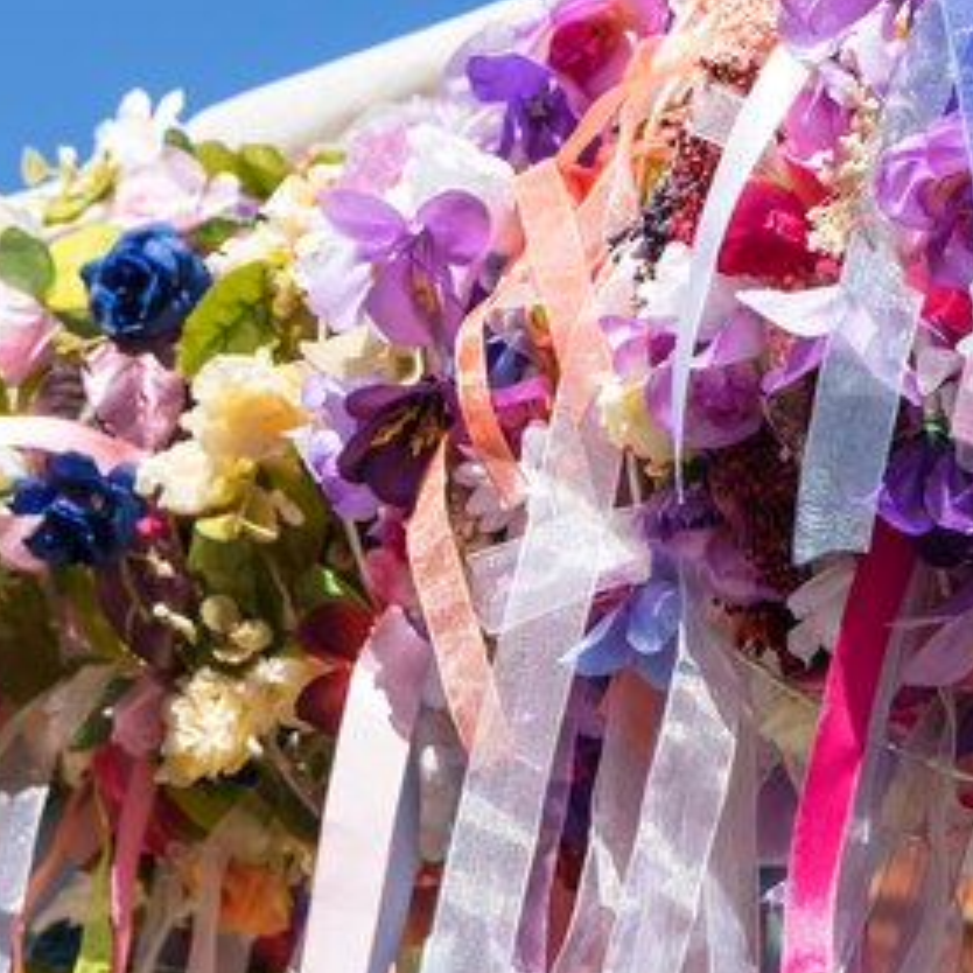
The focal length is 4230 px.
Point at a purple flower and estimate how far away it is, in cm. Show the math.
Pixel: (414, 260)
Opposite edges: (379, 197), (446, 344)
Apparent size = sqrt((446 - 379)^2 + (344 - 197)^2) = 162 px
Real size: about 5.4 cm
Depth = focal length * real size / apparent size = 4230 * 5.4 / 162 = 141.0 cm
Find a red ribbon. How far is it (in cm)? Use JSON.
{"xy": [841, 757], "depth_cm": 129.0}
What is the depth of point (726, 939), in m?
1.35
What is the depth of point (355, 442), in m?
1.42
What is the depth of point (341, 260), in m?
1.43
